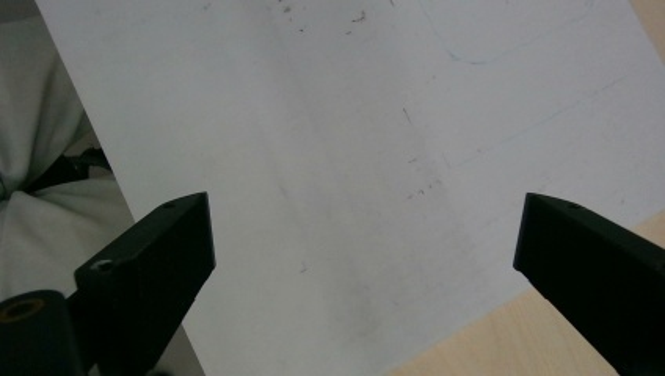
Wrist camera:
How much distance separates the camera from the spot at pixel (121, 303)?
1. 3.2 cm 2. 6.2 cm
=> 2. 6.2 cm
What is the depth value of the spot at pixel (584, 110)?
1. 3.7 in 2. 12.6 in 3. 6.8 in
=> 2. 12.6 in
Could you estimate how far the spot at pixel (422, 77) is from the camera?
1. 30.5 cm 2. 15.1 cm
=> 1. 30.5 cm
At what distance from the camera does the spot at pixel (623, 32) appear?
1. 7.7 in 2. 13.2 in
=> 2. 13.2 in
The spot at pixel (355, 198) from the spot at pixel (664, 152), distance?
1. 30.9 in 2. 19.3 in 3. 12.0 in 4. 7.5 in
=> 3. 12.0 in
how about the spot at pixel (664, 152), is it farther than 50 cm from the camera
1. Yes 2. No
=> 2. No
